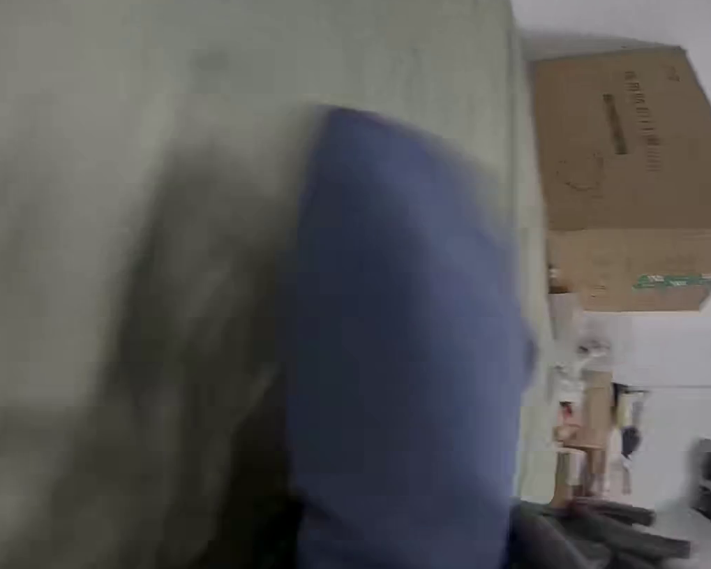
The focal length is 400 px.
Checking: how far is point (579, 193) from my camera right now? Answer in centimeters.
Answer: 77.7 cm
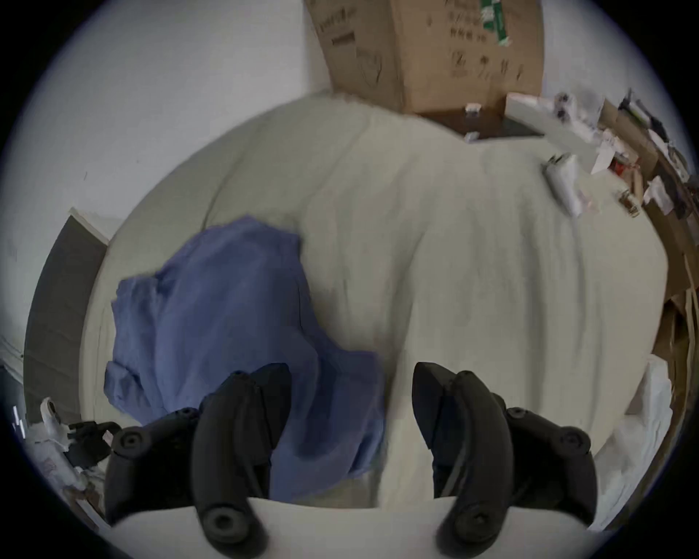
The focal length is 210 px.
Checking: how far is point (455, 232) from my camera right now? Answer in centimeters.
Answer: 17.0 cm
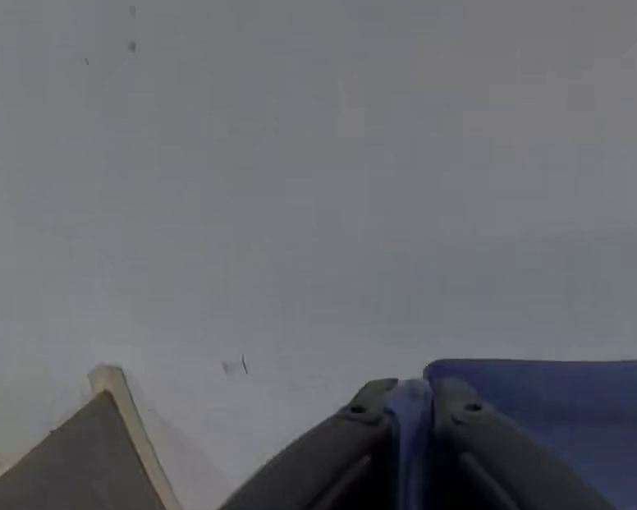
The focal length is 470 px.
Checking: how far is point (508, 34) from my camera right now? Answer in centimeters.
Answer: 51.4 cm
